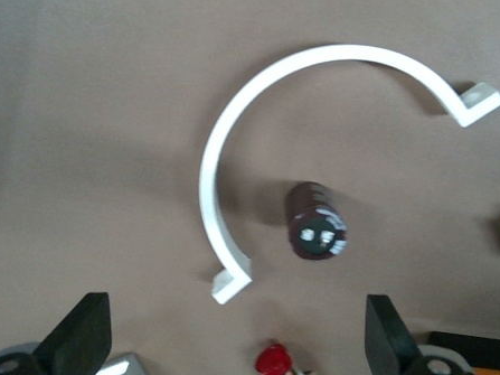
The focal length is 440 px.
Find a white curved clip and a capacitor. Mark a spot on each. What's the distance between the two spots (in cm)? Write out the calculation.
White curved clip: pixel (481, 100), depth ≈ 23.1 cm
Capacitor: pixel (314, 224), depth ≈ 22.3 cm
Difference in the image plane ≈ 11.1 cm
Depth difference = 23.1 - 22.3 = 0.8 cm
Distance = sqrt(difference in the image plane^2 + depth difference^2) = sqrt(11.1^2 + 0.8^2) = 11.1 cm
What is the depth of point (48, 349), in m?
0.12
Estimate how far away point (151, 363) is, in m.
0.30
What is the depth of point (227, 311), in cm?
28.9
